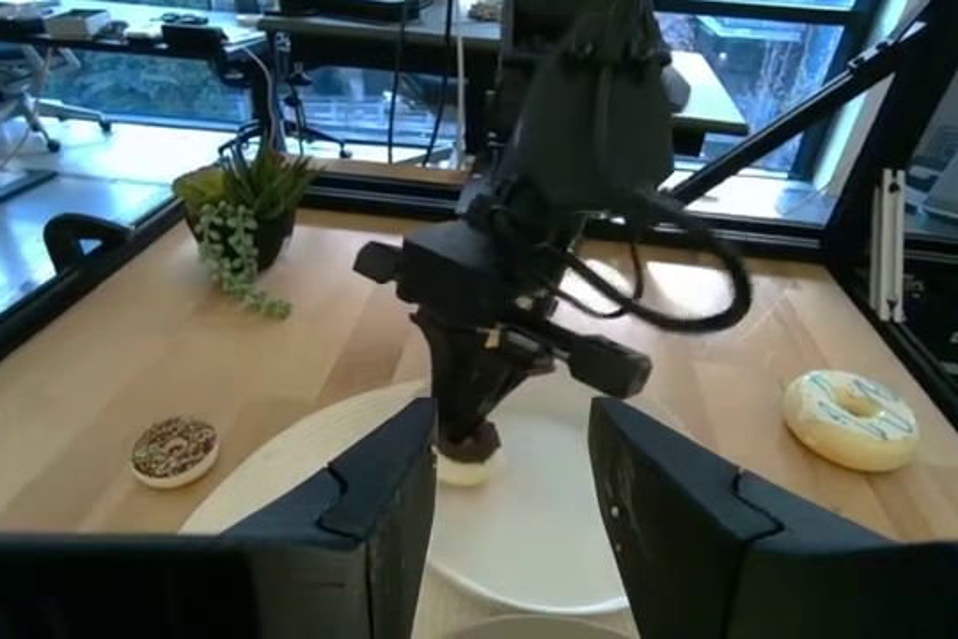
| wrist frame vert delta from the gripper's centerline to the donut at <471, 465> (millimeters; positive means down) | 142 |
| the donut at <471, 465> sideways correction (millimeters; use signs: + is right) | -8 |
